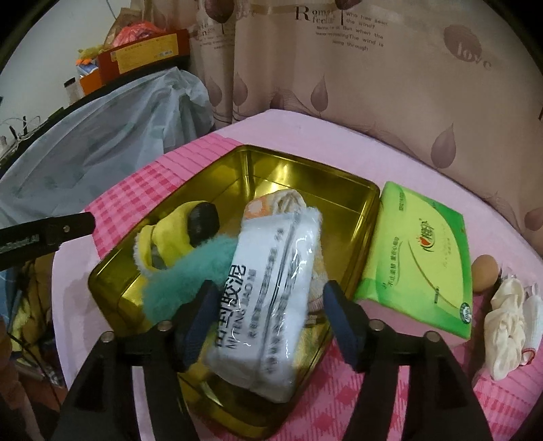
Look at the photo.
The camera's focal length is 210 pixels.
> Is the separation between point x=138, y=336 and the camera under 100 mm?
Yes
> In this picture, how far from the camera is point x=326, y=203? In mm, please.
242 mm
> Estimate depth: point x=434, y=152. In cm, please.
28.8 cm
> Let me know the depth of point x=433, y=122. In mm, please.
259 mm
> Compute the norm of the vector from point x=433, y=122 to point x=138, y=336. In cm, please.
47.3 cm
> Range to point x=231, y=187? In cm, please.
26.0 cm
